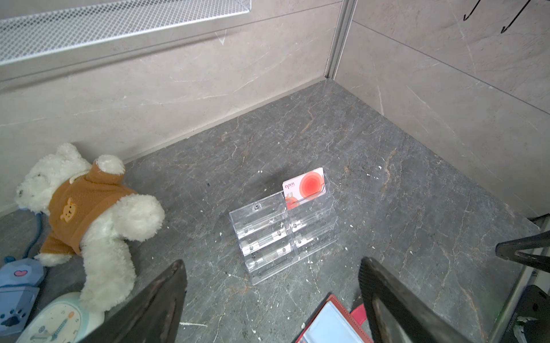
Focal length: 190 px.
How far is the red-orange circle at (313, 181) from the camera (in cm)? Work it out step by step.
Actual size ≈ 5.1 cm
Edges: (299, 188), (322, 178)
Apparent size = √((322 − 299)² + (188 − 178)²) = 25 px
Depth = focal length × actual size / apparent size = 190 × 5.1 / 25 = 38.8 cm
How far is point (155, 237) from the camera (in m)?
0.399
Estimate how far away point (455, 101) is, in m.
0.531
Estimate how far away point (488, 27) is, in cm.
42.6
